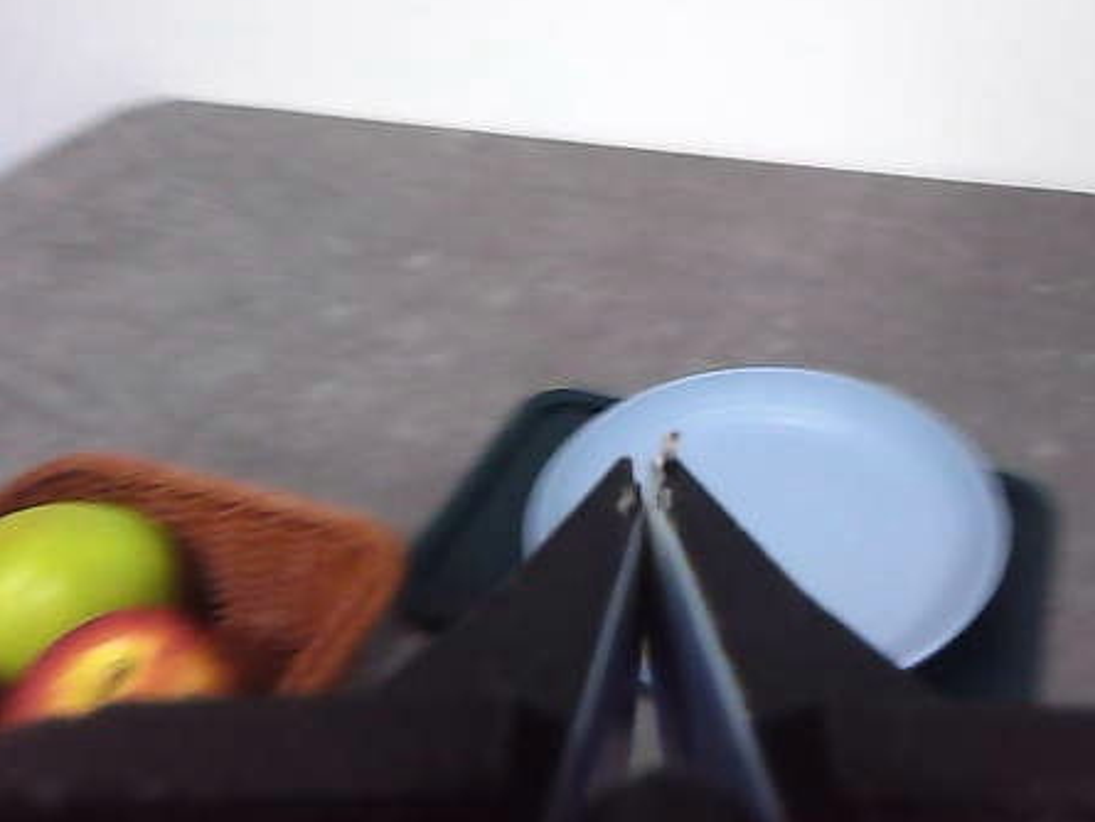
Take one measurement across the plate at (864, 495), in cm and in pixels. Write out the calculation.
Physical size ≈ 20.0 cm
Edge pixels: (581, 430), (1004, 560)
Size in pixels = √((1004 - 581)² + (560 - 430)²) = 443 px
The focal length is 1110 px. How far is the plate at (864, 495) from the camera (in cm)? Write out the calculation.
Depth = focal length · physical size / size in pixels = 1110 · 20.0 / 443 = 50.1 cm
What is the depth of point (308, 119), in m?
0.98
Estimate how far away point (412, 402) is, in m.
0.62
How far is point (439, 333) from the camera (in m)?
0.67
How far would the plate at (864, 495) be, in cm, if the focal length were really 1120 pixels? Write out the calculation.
Depth = focal length · physical size / size in pixels = 1120 · 20.0 / 443 = 50.6 cm
